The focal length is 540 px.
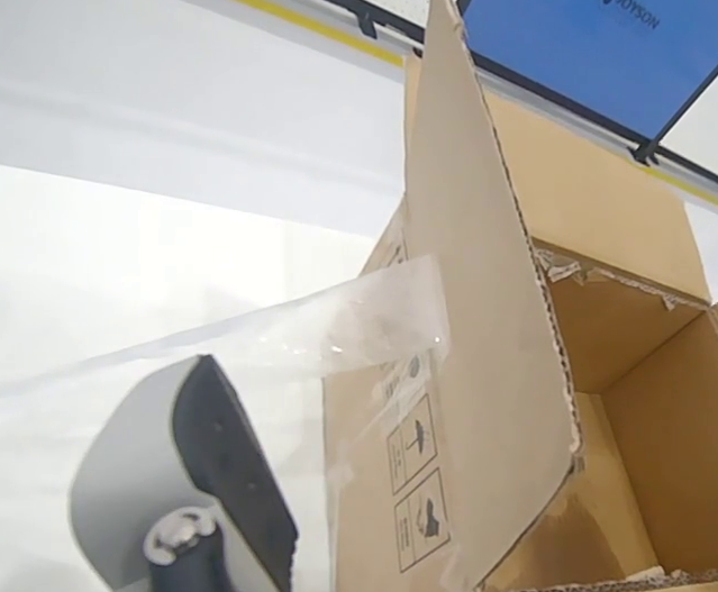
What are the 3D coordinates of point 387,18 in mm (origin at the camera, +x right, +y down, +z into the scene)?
(124, -1149, 2409)

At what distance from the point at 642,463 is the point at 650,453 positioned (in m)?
0.01

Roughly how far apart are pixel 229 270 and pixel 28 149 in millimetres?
1104

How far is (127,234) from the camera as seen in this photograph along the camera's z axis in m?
0.45

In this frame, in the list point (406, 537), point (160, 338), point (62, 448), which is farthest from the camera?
point (160, 338)

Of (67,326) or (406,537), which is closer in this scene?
(406,537)

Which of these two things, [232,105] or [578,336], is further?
[232,105]

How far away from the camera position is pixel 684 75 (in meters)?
2.71

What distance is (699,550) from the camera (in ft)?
1.22

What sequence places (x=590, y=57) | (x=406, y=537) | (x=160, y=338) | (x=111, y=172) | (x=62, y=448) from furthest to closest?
(x=590, y=57) > (x=111, y=172) > (x=160, y=338) > (x=62, y=448) > (x=406, y=537)

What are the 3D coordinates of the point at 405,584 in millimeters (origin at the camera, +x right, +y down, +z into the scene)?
(18, 127, 224)

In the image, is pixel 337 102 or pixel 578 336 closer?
pixel 578 336

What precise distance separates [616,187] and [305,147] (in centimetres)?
140.5

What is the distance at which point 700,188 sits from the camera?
10.470 feet

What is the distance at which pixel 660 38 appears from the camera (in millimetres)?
2563

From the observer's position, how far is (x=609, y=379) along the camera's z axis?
498 mm

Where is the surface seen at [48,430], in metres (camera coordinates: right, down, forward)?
(-0.173, 0.077, 0.338)

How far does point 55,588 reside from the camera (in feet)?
0.94

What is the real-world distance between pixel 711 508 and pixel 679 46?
297.2cm

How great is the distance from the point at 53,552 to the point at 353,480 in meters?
0.15

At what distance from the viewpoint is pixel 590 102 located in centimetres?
278.7

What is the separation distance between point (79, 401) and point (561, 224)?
1.104 ft

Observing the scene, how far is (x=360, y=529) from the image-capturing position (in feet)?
0.96
